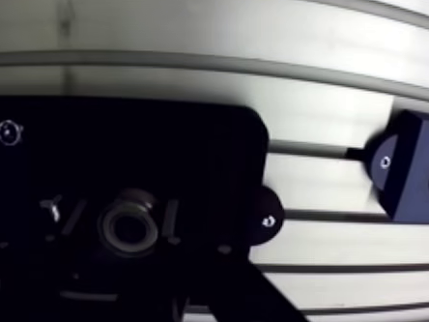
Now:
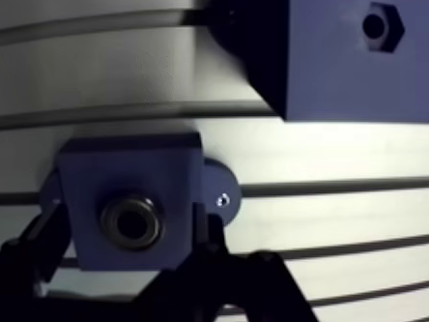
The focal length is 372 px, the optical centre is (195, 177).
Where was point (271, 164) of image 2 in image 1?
out of view
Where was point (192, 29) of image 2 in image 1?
out of view
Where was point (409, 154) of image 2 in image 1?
out of view
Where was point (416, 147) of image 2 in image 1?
out of view
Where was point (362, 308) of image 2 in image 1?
out of view
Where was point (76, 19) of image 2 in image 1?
[428, 18]
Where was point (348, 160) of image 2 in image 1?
out of view
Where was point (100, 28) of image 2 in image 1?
out of view
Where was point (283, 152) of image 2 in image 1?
out of view
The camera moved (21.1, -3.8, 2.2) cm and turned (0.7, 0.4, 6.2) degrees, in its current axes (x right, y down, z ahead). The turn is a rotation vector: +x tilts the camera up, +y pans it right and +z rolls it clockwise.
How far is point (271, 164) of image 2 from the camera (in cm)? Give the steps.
In image 1: out of view, so can't triangulate
Estimated depth ≈ 21.3 cm
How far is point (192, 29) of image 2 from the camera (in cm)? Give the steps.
In image 1: out of view, so can't triangulate
Estimated depth ≈ 18.0 cm
